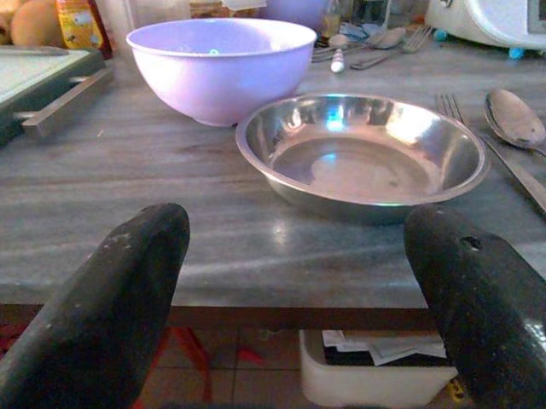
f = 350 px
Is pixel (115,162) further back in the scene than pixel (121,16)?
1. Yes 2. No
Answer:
2
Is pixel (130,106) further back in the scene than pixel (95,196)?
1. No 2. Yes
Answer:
2
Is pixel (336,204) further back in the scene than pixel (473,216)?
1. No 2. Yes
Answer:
1
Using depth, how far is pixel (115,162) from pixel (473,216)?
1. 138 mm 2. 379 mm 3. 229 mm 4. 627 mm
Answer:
3
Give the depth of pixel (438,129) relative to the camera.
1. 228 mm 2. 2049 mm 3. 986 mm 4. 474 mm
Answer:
1
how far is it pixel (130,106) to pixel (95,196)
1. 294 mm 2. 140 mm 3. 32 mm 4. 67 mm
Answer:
2
